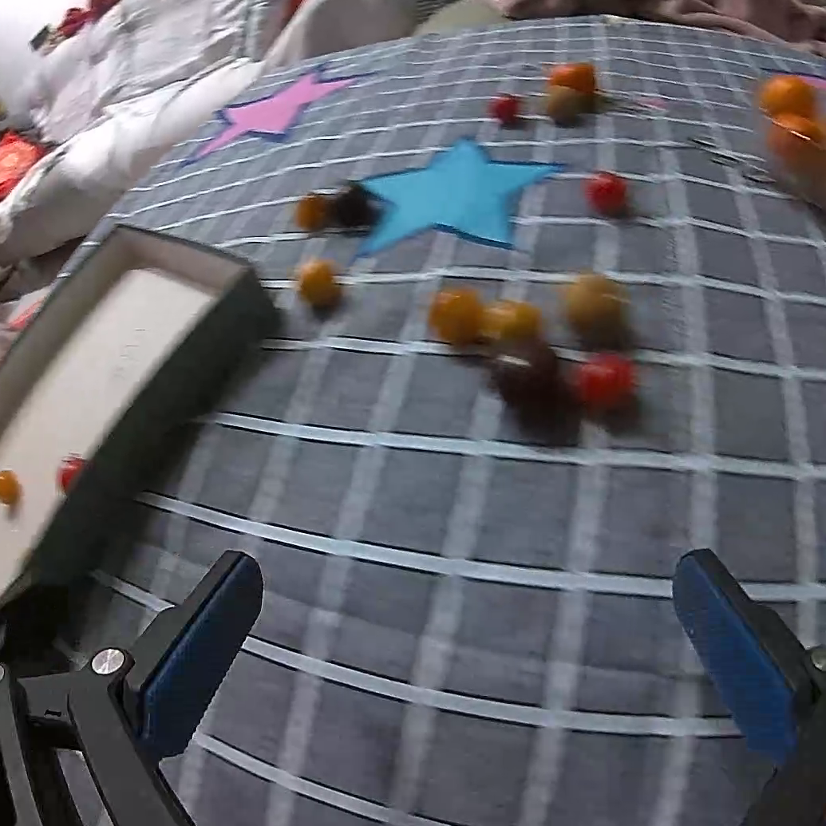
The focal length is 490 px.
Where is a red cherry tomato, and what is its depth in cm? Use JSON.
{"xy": [604, 384], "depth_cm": 15.8}
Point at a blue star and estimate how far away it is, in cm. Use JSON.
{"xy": [467, 192], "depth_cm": 25.3}
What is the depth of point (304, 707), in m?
0.13
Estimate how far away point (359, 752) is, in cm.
12.3
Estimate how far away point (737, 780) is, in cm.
9.6
